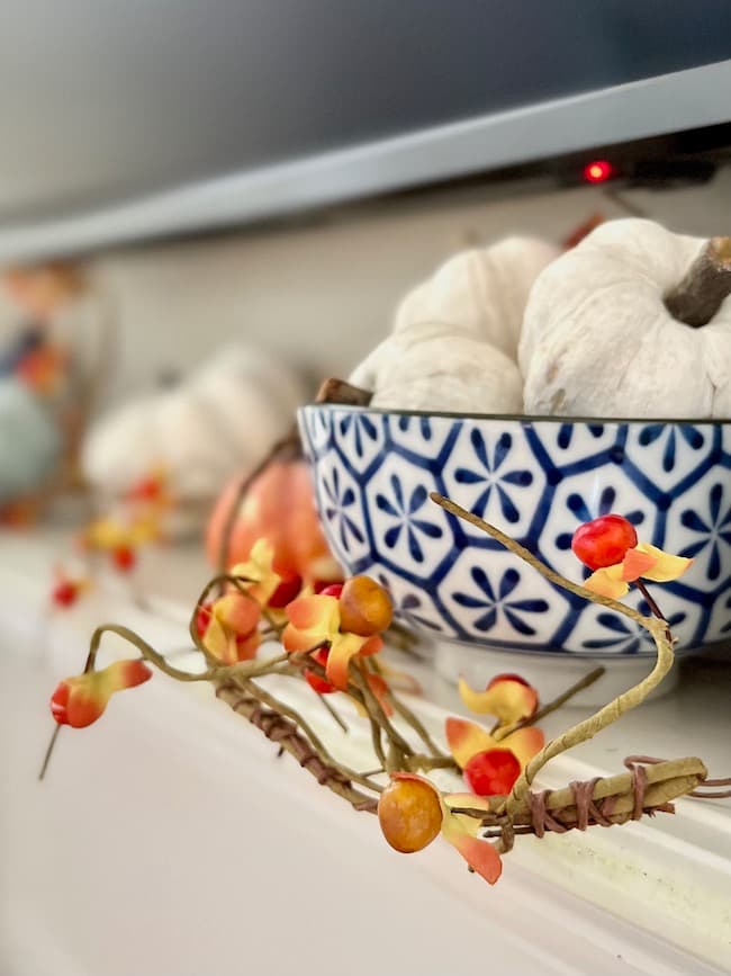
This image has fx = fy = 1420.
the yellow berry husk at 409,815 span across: 1.5 cm.
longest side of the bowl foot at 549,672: 7.3 cm.
